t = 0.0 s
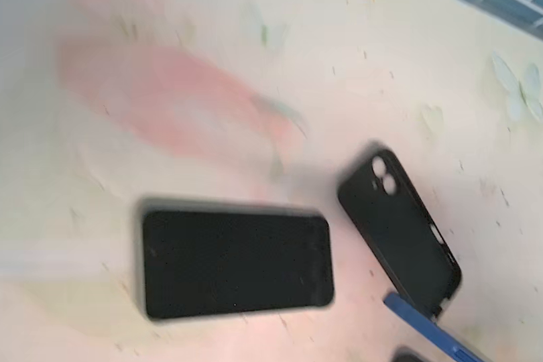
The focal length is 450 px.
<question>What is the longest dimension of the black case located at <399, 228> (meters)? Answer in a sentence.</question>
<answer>In the real world, the longest dimension of the black case located at <399, 228> is about 0.156m.</answer>
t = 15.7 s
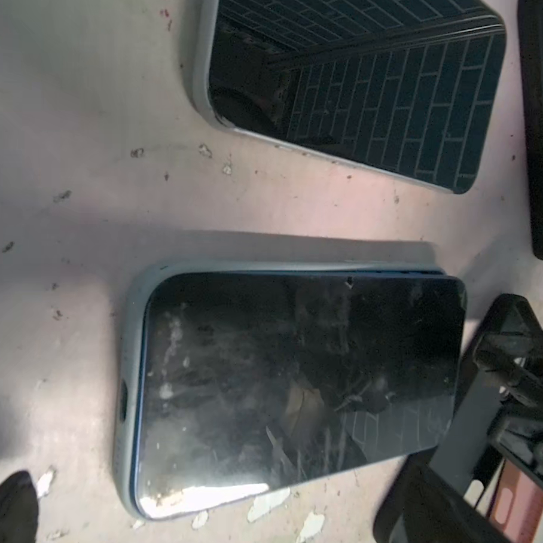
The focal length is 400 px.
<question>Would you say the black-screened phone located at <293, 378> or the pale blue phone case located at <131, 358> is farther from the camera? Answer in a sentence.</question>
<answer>Seen from the camera, of the black-screened phone located at <293, 378> and the pale blue phone case located at <131, 358> the further one is the black-screened phone.</answer>
